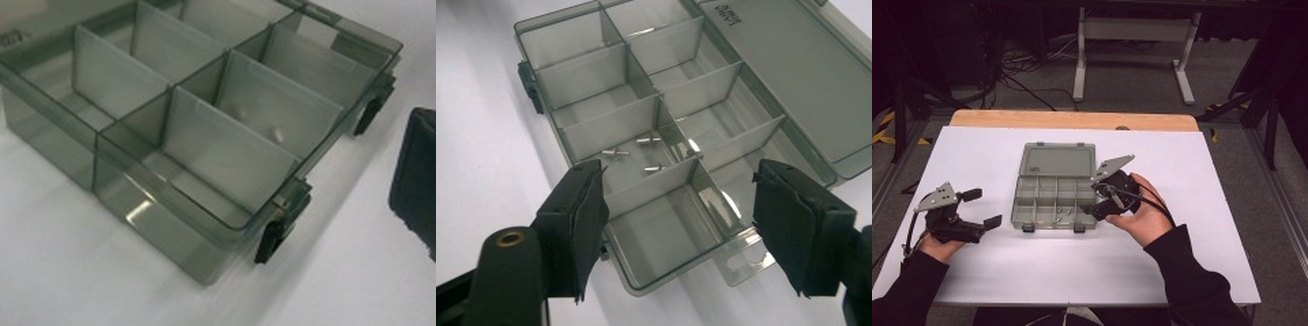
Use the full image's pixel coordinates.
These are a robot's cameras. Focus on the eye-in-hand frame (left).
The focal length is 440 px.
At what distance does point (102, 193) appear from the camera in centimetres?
18.4

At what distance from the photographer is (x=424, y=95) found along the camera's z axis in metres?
0.335

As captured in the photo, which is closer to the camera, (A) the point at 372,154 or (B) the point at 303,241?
(B) the point at 303,241

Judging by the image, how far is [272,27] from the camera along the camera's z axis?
0.859 ft

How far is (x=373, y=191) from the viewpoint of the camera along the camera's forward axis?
24.7 cm

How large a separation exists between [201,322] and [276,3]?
0.224m

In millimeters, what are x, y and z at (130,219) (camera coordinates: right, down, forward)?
(-37, 24, 182)

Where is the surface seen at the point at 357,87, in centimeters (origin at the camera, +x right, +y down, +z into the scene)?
(7.6, -4.2, 25.5)

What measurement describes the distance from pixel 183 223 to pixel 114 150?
0.121ft

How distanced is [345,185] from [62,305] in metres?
0.156

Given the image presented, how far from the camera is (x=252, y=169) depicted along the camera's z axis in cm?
19.6

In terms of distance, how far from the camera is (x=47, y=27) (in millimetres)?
272

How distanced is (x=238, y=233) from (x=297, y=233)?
0.071 meters

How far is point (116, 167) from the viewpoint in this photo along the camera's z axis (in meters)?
0.162

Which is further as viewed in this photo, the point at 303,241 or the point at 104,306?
the point at 303,241

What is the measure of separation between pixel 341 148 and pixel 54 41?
0.558ft

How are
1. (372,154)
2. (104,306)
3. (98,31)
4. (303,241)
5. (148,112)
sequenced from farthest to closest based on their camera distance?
(372,154)
(98,31)
(303,241)
(148,112)
(104,306)

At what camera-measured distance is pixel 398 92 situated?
1.082 ft

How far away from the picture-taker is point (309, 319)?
18.3 cm

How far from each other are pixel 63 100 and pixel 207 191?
3.67 inches

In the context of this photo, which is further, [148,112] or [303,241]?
[303,241]

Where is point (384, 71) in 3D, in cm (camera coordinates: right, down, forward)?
(8.8, -5.0, 25.2)

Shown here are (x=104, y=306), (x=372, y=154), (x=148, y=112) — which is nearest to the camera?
(x=104, y=306)
